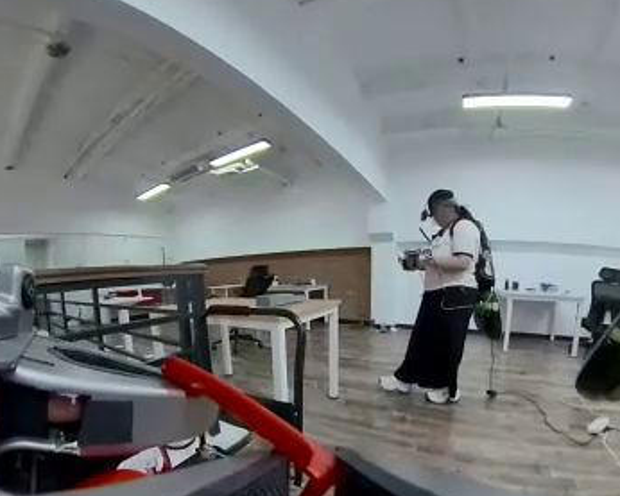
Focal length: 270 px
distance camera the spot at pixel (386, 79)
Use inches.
Around 127.8 inches.

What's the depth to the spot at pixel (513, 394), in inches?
Around 63.8 inches.

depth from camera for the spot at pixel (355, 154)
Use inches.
Around 122.2 inches.

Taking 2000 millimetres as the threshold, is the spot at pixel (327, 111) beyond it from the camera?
Yep.

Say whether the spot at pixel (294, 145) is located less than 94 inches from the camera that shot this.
Nope.

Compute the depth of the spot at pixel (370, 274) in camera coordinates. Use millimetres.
Around 4635 millimetres.

